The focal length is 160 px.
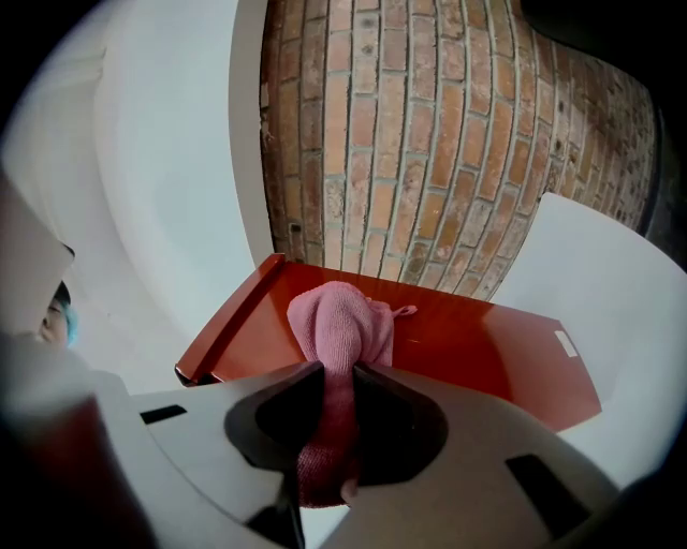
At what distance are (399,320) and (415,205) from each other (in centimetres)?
30.3

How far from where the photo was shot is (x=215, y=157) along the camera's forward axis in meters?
0.239

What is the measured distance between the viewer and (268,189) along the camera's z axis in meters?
0.399

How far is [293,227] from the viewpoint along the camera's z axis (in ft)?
1.508

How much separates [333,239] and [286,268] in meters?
0.256

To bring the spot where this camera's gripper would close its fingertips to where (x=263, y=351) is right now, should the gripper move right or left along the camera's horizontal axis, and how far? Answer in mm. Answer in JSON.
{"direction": "left", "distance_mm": 61}

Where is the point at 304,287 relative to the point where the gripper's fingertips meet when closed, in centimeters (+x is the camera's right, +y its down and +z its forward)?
(-3.6, -4.8, 9.0)

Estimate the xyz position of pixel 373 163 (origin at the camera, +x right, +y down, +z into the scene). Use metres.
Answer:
(0.074, -0.267, 0.308)

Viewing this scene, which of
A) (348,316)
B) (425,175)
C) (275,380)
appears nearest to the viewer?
(275,380)

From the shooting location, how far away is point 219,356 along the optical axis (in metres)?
0.120

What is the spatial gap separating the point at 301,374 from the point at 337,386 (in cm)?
3.1

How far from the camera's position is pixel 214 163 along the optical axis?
0.817 ft

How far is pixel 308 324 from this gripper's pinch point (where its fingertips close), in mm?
29

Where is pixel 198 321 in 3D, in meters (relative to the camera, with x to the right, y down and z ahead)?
(-0.926, 0.246, 0.847)

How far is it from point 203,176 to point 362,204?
39.2 cm

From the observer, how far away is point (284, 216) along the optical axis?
0.441 m

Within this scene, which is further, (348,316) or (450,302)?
(450,302)

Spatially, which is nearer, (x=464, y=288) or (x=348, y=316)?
(x=348, y=316)

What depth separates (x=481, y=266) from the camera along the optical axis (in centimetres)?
36.2

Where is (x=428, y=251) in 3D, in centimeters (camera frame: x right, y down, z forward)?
(23.5, -8.4, 39.1)

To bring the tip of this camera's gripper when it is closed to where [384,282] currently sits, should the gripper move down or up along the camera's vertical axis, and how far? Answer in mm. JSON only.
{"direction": "up", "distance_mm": 54}

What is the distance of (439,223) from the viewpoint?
0.342m

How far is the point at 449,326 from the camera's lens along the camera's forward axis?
0.157 m

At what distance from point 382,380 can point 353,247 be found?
0.404 m

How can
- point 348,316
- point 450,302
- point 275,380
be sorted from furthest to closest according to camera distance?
1. point 450,302
2. point 348,316
3. point 275,380

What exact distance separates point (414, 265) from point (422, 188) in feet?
0.664

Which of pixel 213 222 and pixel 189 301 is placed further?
pixel 189 301
